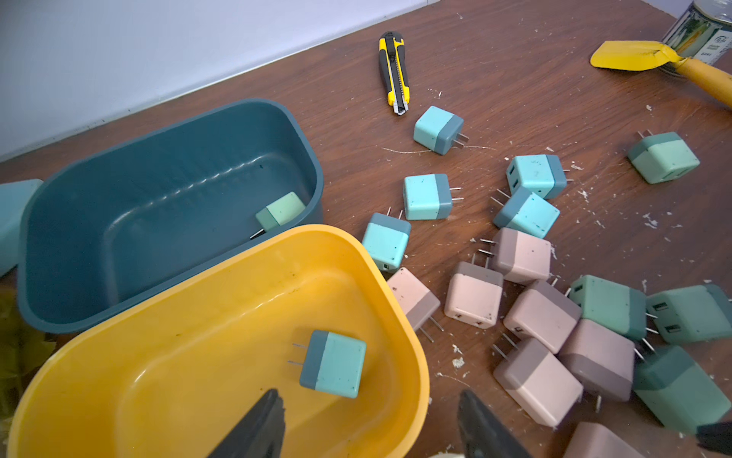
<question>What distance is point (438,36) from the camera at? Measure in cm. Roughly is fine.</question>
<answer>43</answer>
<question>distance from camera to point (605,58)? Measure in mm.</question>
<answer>374</answer>
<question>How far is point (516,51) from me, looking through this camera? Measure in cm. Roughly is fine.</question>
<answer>41</answer>
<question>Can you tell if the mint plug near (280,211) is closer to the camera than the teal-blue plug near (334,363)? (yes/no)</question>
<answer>No</answer>
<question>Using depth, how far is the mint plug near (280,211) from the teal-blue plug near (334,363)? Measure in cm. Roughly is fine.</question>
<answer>15</answer>
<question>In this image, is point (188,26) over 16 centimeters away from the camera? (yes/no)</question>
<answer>Yes</answer>
